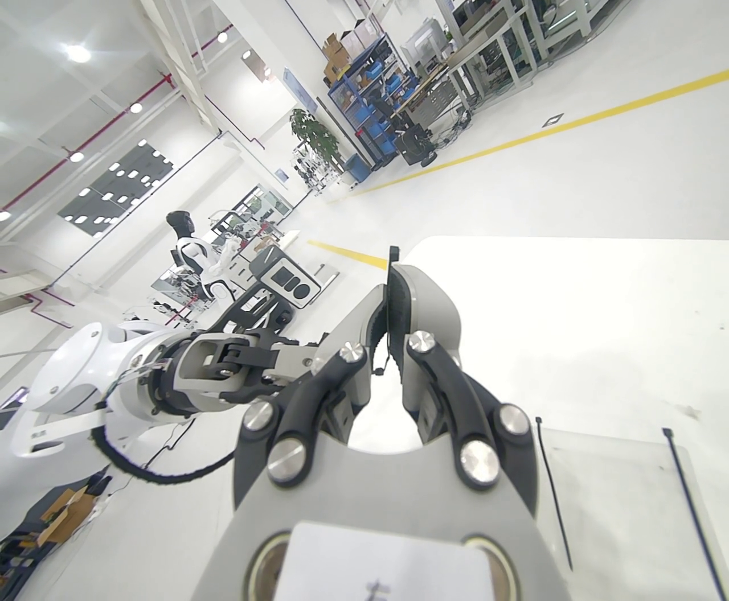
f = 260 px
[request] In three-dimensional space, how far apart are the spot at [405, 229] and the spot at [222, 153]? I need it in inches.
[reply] Approx. 225.2 in
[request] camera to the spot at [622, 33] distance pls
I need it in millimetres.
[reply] Approx. 2225 mm
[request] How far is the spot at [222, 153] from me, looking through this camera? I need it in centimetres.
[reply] Approx. 588.3 cm
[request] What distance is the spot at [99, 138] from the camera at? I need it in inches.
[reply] Approx. 192.6 in
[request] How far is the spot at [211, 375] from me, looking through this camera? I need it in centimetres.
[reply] Approx. 18.9 cm
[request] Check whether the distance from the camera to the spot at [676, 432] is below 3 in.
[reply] No
